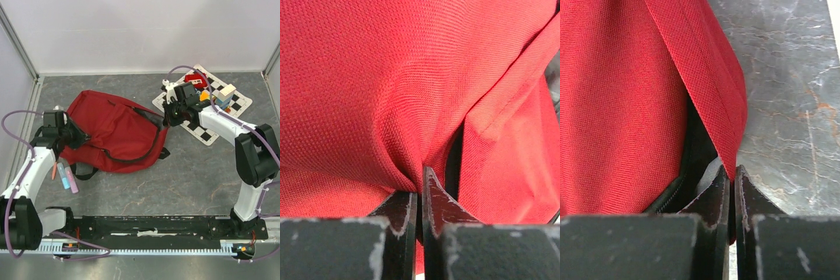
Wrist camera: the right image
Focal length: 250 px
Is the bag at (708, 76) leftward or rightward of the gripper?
left
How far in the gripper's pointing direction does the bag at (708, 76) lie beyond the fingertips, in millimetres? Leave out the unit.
26
